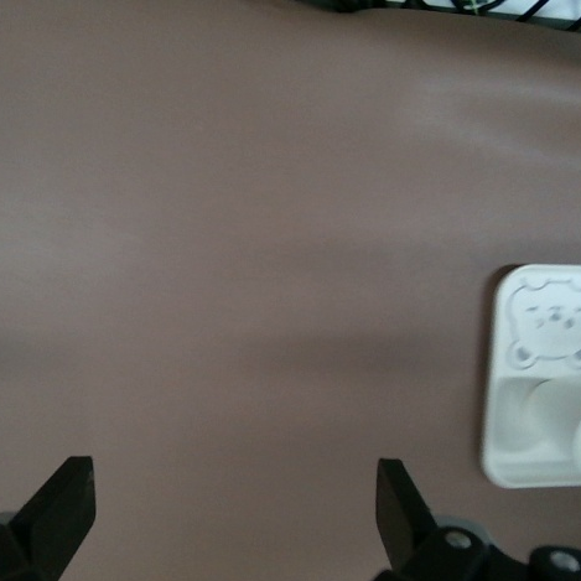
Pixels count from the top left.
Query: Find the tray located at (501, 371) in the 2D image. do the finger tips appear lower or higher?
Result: Lower
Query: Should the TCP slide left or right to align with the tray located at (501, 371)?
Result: Right
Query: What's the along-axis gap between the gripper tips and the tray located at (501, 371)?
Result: 304 millimetres
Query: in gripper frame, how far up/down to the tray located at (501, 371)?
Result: Down by 32 millimetres
